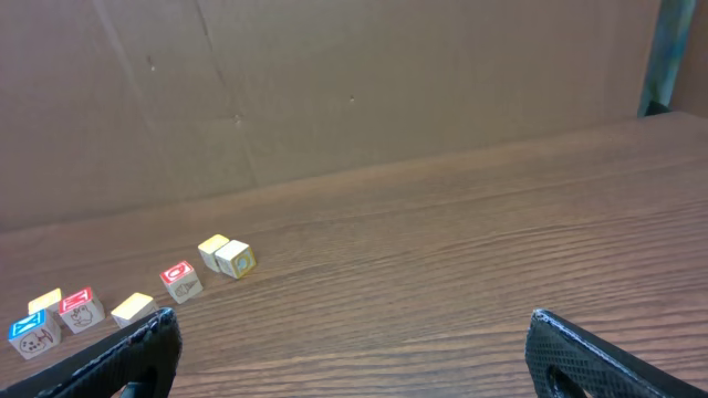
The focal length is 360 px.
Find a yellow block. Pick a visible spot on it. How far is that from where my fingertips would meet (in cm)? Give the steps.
Where the fingertips would meet: at (350, 329), depth ≈ 9.5 cm
Yellow block: at (45, 302), depth ≈ 39.0 cm
Ahead = object depth − fingertip depth = 39.0 − 9.5 = 29.5 cm
Right of the fingertips ≈ -33.5 cm
Down from the fingertips ≈ 8.0 cm
Total distance = √(ahead² + right² + down²) = √(29.5² + (-33.5)² + 8.0²) = 45.3 cm
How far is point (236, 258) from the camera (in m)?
0.41
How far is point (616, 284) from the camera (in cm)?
31.0
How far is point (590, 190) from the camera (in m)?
0.44
